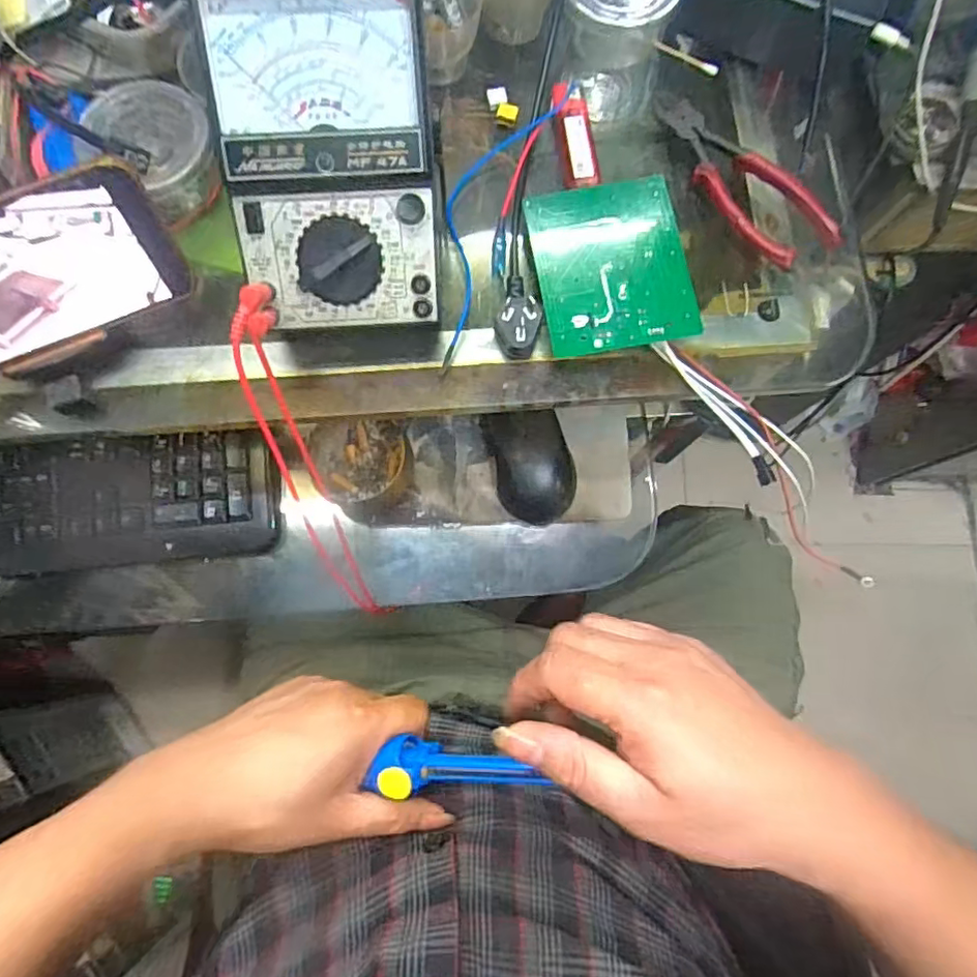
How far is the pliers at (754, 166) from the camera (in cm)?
40.9
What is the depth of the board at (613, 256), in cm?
38.3
